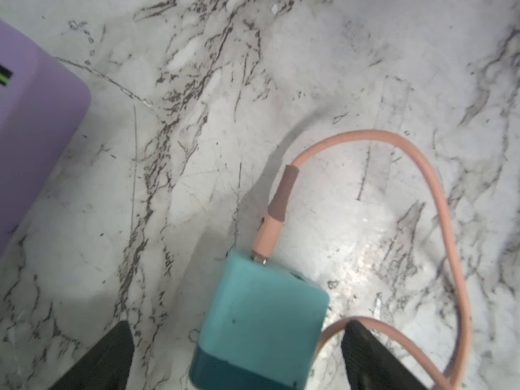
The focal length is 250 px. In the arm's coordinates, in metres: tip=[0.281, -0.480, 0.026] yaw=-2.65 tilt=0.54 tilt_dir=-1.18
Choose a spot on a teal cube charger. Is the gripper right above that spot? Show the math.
Teal cube charger: at (258, 331)
Spot straight below the gripper: (233, 332)
Error right in the image: about 0.008 m
Error up in the image: about 0.005 m
Image right, in the arm's axes = (cos(yaw), sin(yaw)) = (cos(-2.65), sin(-2.65)) = (-0.882, -0.472)
Image up, in the arm's axes = (-sin(yaw), cos(yaw)) = (0.472, -0.882)
Move = error right * image right + error up * image up = 0.008 * (-0.882, -0.472) + 0.005 * (0.472, -0.882) = (-0.005, -0.008) m
Target = tip + move = (0.281, -0.480) + (-0.005, -0.008) = (0.276, -0.488) m
Length of the move = sqrt((-0.005)^2 + (-0.008)^2) = 0.009 m
Lined up (within 0.02 m)? 0.009 < 0.02, so yes
